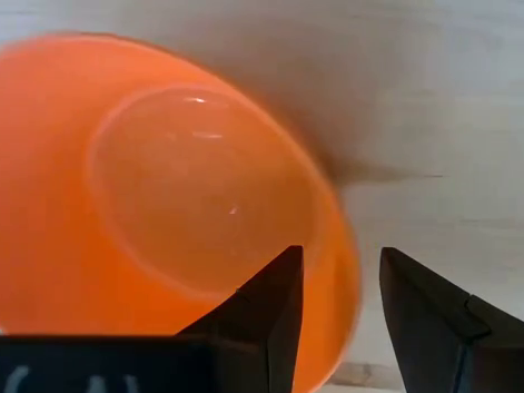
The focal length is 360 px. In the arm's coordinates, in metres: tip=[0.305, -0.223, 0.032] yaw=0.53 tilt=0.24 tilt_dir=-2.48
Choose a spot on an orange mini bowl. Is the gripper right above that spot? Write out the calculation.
Orange mini bowl: pixel (140, 188)
Where the gripper would land: (360, 226)
Offset right in the picture: about -0.084 m
Offset up in the picture: about 0.012 m
Picture right, in the arm's axes = (cos(yaw), sin(yaw)) = (cos(0.53), sin(0.53)) = (0.863, 0.506)
Picture up, in the arm's axes = (-sin(yaw), cos(yaw)) = (-0.506, 0.863)
Move = offset right * picture right + offset up * picture up = -0.084 * (0.863, 0.506) + 0.012 * (-0.506, 0.863) = (-0.079, -0.032) m
Target = tip + move = (0.305, -0.223) + (-0.079, -0.032) = (0.226, -0.255) m
Length of the move = sqrt((-0.079)^2 + (-0.032)^2) = 0.085 m
Lined up (within 0.02 m)? 0.085 >= 0.02, so no
